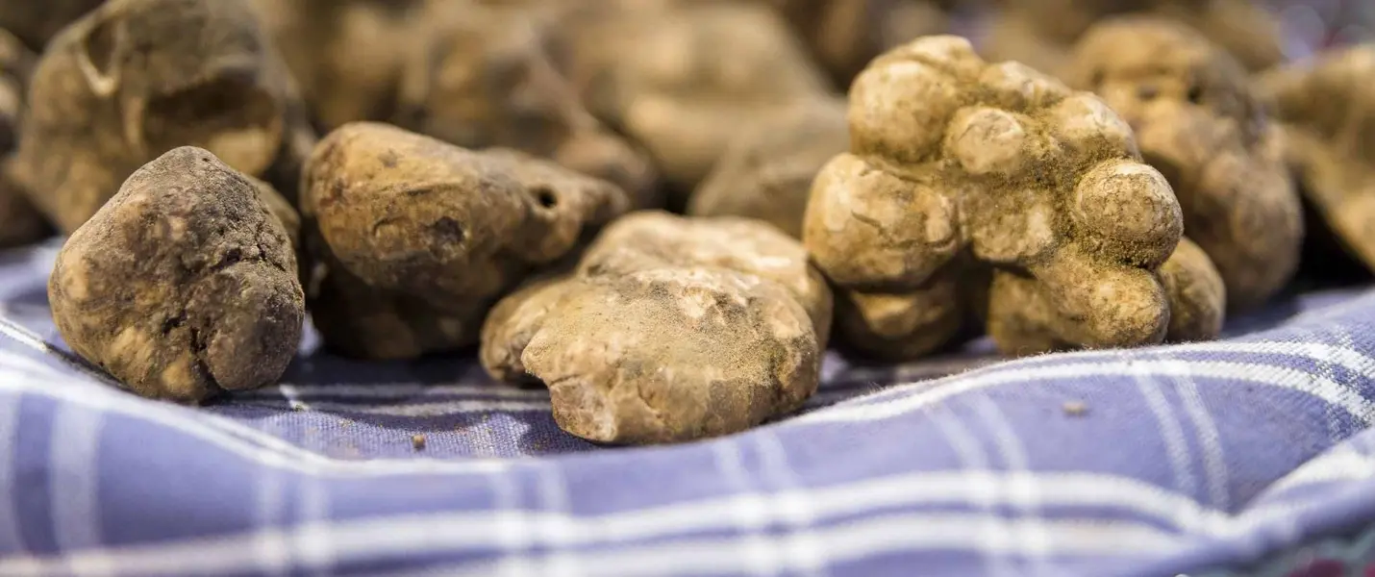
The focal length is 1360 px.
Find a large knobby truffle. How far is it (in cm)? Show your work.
Position in the image: (987, 209)
Edge pixels: (831, 163), (1163, 262)
Span in pixels = √((1163 − 831)² + (262 − 163)²) = 346 px
True span ≈ 5.3 cm
Distance from the camera = focal length × true span ÷ span in pixels = 1360 × 5.3 ÷ 346 = 20.8 cm
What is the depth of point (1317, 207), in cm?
26.1
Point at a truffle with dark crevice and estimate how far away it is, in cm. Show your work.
Position in the image: (668, 330)
Edge pixels: (482, 355), (831, 305)
Span in pixels = √((831 − 482)² + (355 − 305)²) = 353 px
True span ≈ 5.1 cm
Distance from the camera = focal length × true span ÷ span in pixels = 1360 × 5.1 ÷ 353 = 19.6 cm
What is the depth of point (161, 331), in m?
0.18
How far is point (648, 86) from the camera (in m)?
0.28
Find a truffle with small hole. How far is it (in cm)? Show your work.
Position in the image: (432, 235)
Edge pixels: (311, 260), (624, 194)
Span in pixels = √((624 − 311)² + (260 − 194)²) = 320 px
True span ≈ 5.0 cm
Distance from the camera = focal length × true span ÷ span in pixels = 1360 × 5.0 ÷ 320 = 21.2 cm
